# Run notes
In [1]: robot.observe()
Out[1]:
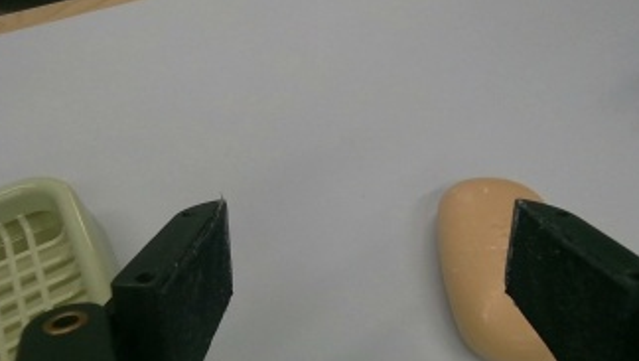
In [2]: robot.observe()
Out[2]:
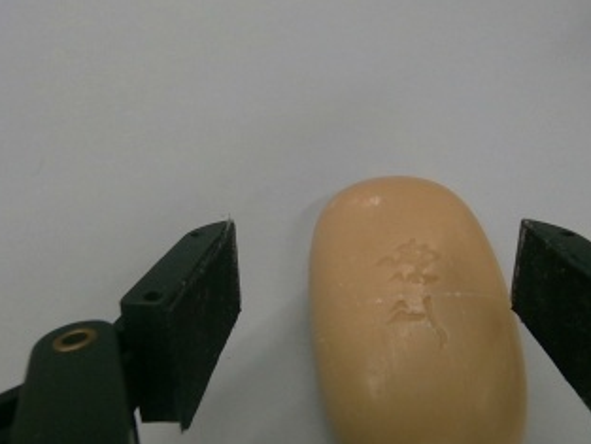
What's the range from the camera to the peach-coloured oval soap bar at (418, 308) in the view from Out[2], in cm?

around 11 centimetres

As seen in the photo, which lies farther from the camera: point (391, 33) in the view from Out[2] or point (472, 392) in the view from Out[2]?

point (391, 33) in the view from Out[2]

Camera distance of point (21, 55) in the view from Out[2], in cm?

around 22 centimetres

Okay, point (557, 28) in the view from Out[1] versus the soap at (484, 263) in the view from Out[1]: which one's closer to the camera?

the soap at (484, 263) in the view from Out[1]

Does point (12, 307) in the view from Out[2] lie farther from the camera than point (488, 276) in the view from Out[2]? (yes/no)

yes

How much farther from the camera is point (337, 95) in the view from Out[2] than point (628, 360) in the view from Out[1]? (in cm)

12 centimetres

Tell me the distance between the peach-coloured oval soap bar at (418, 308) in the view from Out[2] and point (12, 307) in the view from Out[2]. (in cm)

around 13 centimetres

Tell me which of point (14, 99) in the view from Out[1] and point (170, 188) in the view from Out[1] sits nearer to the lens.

point (170, 188) in the view from Out[1]

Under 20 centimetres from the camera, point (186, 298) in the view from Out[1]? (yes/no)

yes

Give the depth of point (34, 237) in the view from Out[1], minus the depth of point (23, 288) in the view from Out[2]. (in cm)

4 centimetres

